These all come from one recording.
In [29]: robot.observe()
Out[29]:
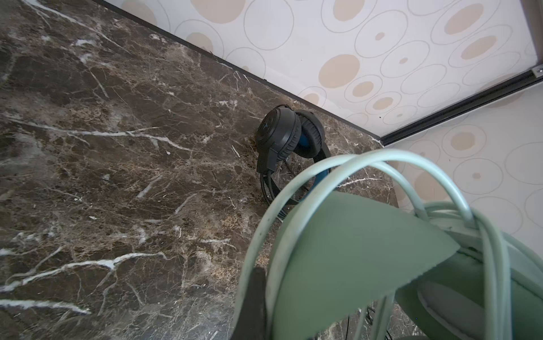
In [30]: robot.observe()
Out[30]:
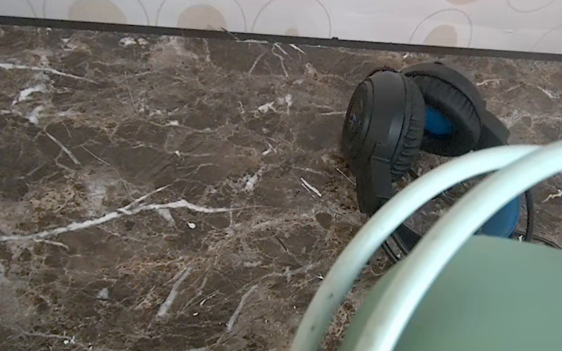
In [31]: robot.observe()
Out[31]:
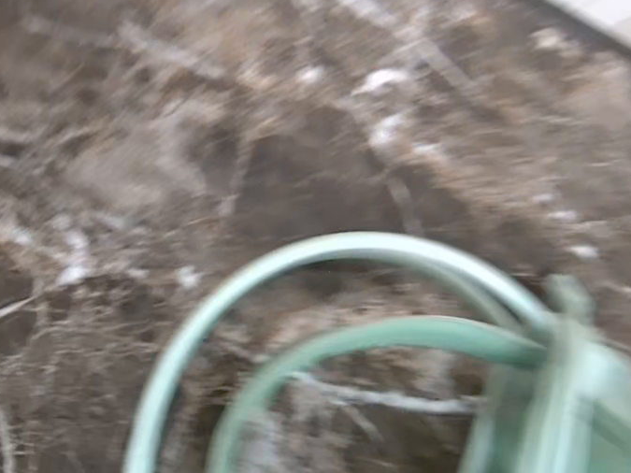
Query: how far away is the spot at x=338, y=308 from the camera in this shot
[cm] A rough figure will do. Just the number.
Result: 27
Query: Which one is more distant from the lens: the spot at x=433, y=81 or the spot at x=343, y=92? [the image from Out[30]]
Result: spot at x=343, y=92
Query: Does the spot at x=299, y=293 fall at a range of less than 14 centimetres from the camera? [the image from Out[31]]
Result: nope
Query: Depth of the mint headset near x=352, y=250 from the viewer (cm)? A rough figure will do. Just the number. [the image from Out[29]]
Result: 7
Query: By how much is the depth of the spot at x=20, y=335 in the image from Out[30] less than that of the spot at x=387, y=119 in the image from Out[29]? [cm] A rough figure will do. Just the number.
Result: 38
